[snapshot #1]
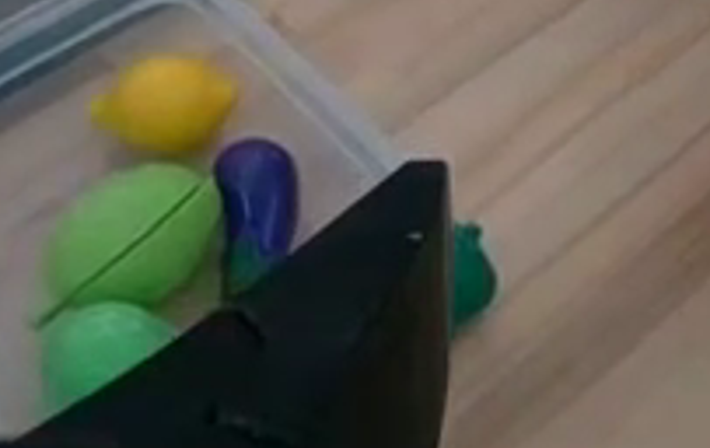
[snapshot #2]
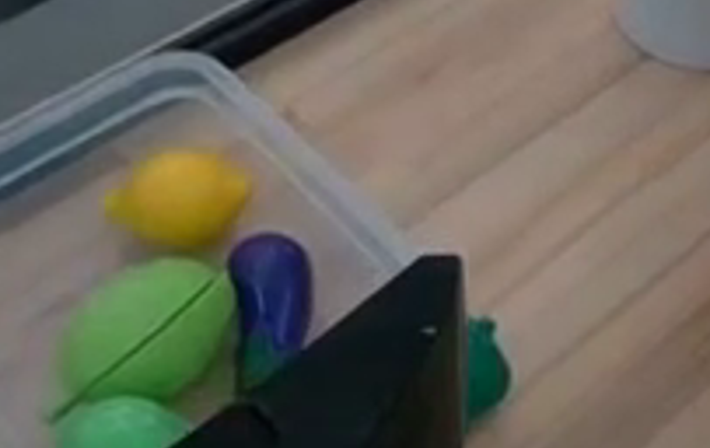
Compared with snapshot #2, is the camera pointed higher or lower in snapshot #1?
lower
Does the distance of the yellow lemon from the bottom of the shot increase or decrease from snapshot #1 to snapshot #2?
decrease
